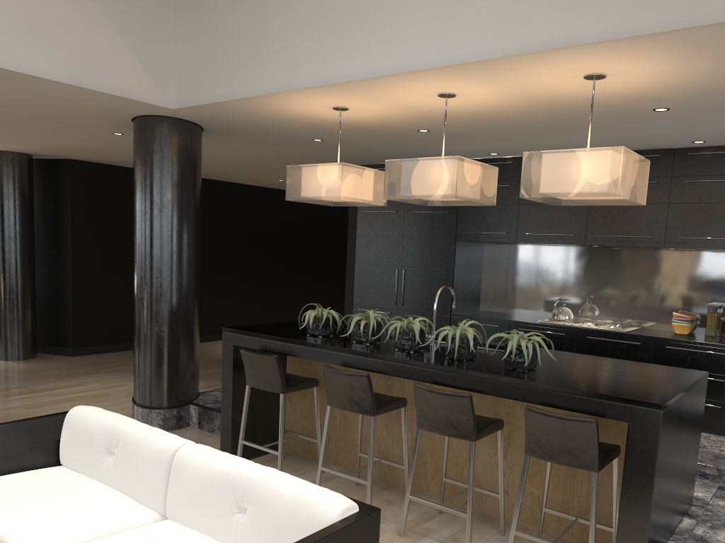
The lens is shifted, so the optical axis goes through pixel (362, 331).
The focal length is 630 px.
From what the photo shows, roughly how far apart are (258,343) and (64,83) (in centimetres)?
221

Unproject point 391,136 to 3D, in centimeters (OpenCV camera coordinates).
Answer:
(26, -178, 570)

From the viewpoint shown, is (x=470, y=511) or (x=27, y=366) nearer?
(x=470, y=511)

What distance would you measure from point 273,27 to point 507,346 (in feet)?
8.70

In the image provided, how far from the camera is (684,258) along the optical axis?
620 cm

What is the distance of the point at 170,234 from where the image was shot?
5396mm

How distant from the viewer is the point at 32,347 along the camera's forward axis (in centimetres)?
853

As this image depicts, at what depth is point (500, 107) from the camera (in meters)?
4.35

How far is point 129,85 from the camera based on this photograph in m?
4.64

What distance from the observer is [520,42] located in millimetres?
3183

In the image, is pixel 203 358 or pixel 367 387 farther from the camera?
pixel 203 358

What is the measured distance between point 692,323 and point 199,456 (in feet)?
16.9

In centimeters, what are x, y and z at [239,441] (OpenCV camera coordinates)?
(-91, 82, 463)

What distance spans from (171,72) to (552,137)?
3185 millimetres

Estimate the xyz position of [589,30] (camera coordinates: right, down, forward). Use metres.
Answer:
(1.08, -1.43, 2.97)

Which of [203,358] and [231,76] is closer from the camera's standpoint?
[231,76]

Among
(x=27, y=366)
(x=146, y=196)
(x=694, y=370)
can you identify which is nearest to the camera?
(x=694, y=370)

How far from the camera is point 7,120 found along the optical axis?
5.81 m

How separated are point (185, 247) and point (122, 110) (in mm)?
1215

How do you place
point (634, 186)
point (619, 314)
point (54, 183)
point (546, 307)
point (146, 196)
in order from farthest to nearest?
point (54, 183)
point (546, 307)
point (619, 314)
point (146, 196)
point (634, 186)

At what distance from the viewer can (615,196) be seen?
323cm

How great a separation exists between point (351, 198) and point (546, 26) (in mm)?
1749

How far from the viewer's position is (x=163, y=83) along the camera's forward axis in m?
4.85
